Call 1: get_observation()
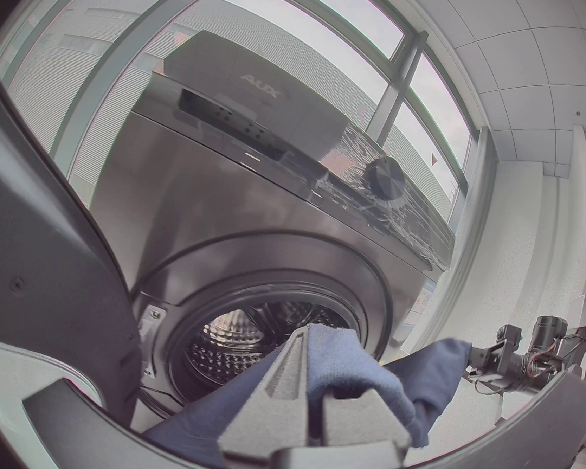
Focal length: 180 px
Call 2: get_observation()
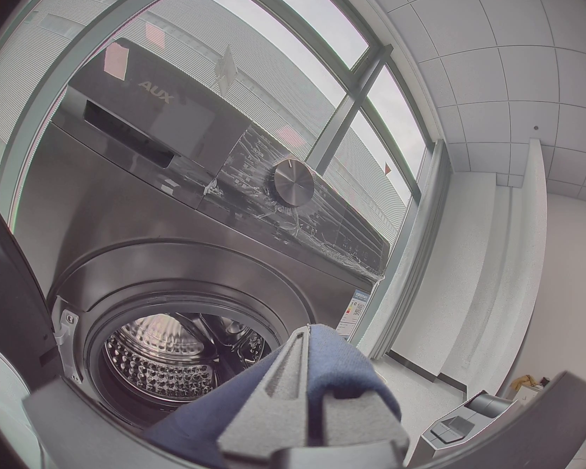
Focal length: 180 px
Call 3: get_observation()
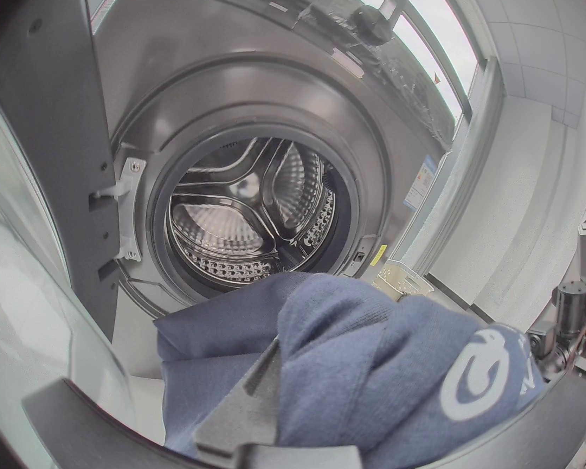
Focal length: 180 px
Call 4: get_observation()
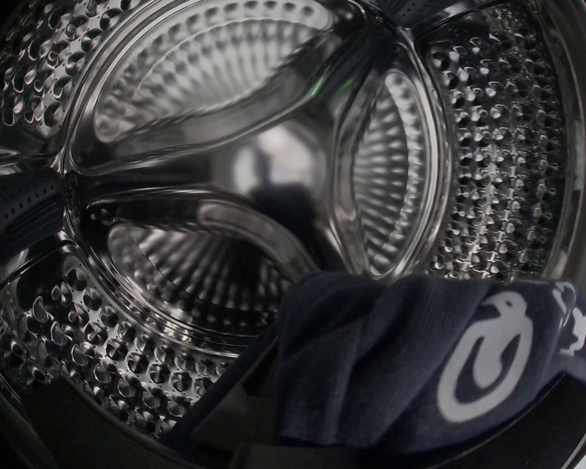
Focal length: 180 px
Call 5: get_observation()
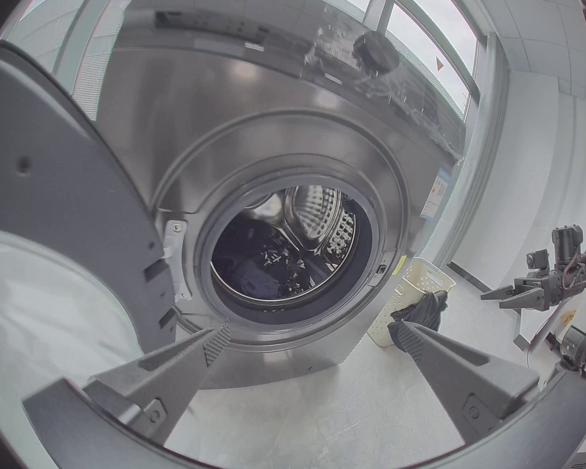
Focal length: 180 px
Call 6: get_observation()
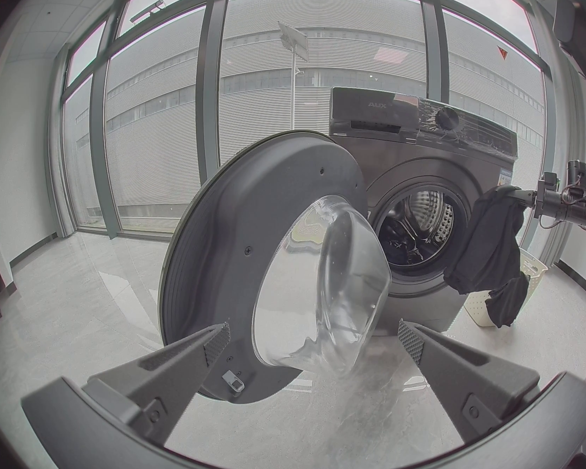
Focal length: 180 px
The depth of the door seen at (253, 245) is 15.7 cm.
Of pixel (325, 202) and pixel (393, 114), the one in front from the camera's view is pixel (325, 202).
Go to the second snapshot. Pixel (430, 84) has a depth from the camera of 115.4 cm.
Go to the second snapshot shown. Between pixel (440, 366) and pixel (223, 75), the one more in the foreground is pixel (223, 75).
